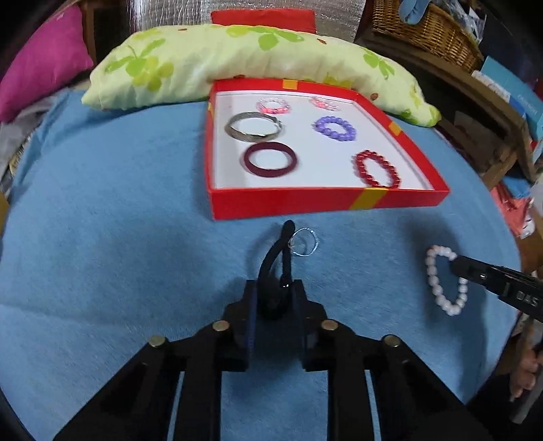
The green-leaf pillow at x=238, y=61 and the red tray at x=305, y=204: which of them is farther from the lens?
the green-leaf pillow
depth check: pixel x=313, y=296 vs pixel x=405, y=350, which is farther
pixel x=313, y=296
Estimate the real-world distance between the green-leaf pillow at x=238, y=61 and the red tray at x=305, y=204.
9.9 inches
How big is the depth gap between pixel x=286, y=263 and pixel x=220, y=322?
2.1 inches
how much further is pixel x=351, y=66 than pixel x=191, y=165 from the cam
2.7 inches
